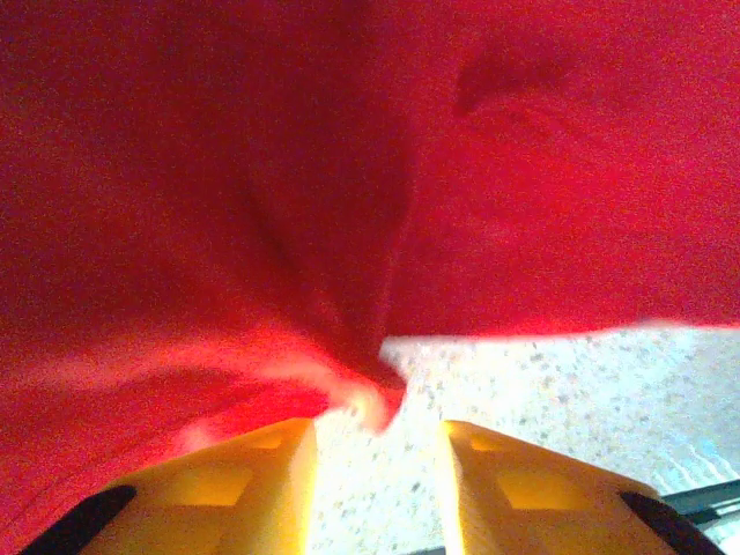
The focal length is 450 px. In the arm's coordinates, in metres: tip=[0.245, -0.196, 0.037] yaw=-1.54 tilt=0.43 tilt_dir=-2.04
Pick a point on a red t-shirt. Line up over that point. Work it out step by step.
Red t-shirt: pixel (347, 172)
Spot straight below the gripper: (344, 370)
Error right in the image ≈ 0.003 m
Error up in the image ≈ 0.051 m
Image right, in the arm's axes = (cos(yaw), sin(yaw)) = (cos(-1.54), sin(-1.54)) = (0.031, -1.000)
Image up, in the arm's axes = (-sin(yaw), cos(yaw)) = (1.000, 0.031)
Move = error right × image right + error up × image up = 0.003 × (0.031, -1.000) + 0.051 × (1.000, 0.031) = (0.051, -0.001) m
New position = tip + move = (0.245, -0.196) + (0.051, -0.001) = (0.296, -0.197) m
Distance to move = √(0.051² + (-0.001)²) = 0.051 m
Lined up before the move (within 0.02 m)? 0.051 ≥ 0.02, so no
